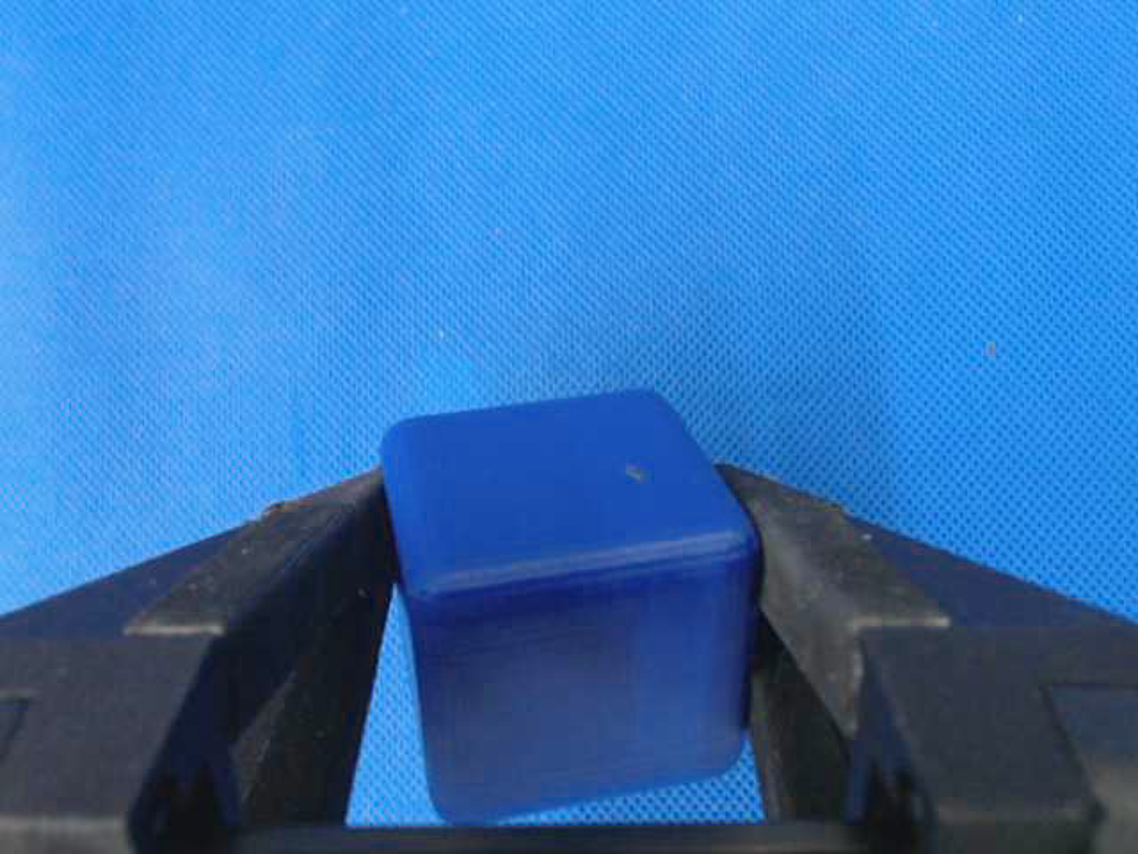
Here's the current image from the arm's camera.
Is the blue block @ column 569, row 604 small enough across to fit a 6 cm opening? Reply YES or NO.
YES
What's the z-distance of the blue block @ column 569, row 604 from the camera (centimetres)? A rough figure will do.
12
